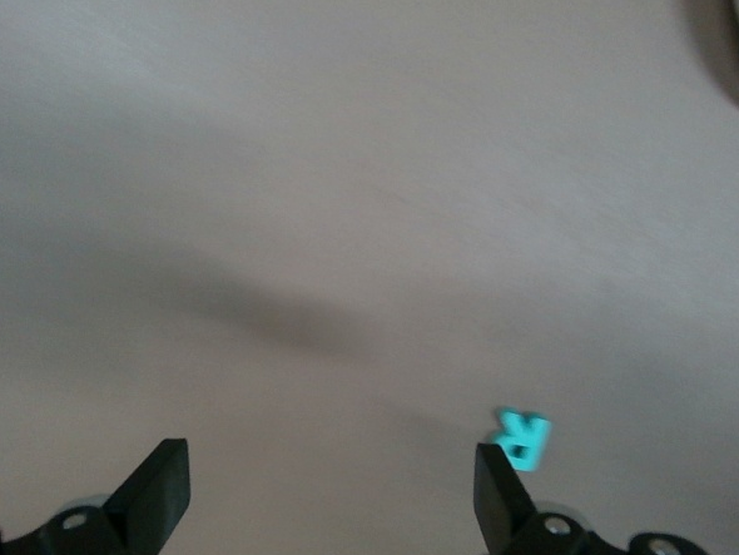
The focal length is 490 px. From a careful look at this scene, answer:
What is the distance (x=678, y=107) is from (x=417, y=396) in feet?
0.672

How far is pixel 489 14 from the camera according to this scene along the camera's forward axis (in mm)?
237

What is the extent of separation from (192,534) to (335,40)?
0.951 ft

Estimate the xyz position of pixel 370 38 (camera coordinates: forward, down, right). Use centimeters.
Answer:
(23.7, -11.7, 0.0)

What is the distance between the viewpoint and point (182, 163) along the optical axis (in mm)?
245

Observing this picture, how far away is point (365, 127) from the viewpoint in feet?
0.807

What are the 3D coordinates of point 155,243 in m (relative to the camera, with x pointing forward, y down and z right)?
(0.253, -0.018, -0.112)

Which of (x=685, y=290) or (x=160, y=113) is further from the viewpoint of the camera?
(x=685, y=290)

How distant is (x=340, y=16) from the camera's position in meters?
0.235

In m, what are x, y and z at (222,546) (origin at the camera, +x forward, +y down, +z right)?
(0.290, 0.164, -0.090)

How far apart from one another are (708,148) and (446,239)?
0.144 m

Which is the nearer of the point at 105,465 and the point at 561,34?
the point at 561,34

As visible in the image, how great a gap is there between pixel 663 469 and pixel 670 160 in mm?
182

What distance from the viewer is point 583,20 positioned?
24.0 cm

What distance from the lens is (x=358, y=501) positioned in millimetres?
288

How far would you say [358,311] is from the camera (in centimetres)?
26.5

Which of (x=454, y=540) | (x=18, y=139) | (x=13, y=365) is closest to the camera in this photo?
(x=18, y=139)

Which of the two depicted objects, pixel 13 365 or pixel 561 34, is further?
pixel 13 365

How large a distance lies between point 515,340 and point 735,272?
12.7 centimetres

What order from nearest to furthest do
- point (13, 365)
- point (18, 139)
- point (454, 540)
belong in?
point (18, 139)
point (13, 365)
point (454, 540)

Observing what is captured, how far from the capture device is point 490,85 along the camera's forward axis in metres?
0.244

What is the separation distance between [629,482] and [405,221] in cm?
21.1

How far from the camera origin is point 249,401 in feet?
0.894
